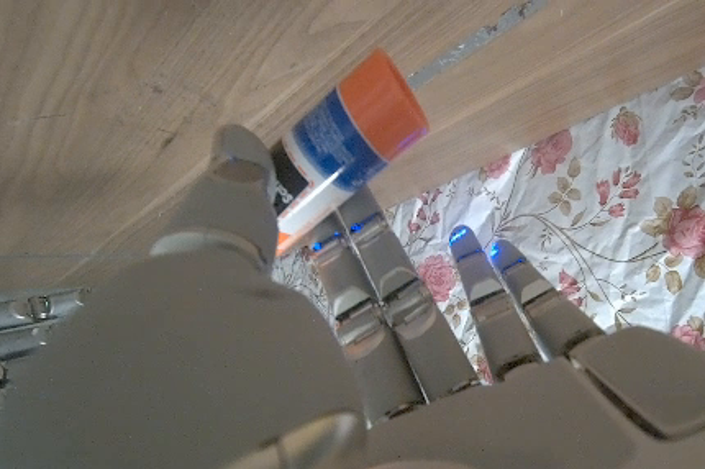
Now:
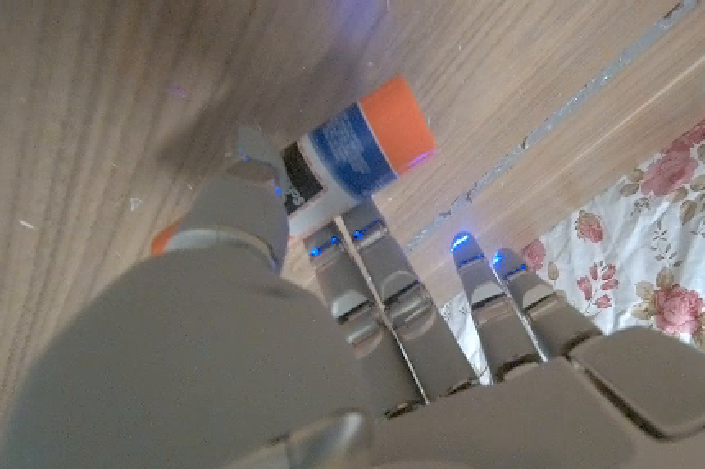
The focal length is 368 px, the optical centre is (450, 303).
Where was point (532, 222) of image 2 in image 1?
[570, 98]
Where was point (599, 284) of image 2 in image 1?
[618, 191]
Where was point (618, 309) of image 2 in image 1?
[629, 220]
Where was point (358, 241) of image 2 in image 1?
moved
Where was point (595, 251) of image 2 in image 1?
[625, 155]
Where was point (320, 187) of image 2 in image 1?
moved
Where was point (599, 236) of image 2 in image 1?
[633, 140]
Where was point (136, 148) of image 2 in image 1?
out of view
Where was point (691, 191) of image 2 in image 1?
out of view
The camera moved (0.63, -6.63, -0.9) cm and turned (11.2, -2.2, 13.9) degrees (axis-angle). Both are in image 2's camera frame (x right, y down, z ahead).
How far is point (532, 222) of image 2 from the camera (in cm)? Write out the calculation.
Same point in image 1: (570, 98)
Lens distortion: small, but non-square pixels can throw off triangulation
Depth ≈ 46.6 cm
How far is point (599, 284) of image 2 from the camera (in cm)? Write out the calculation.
Same point in image 1: (618, 191)
Lens distortion: small, but non-square pixels can throw off triangulation
Depth ≈ 49.5 cm
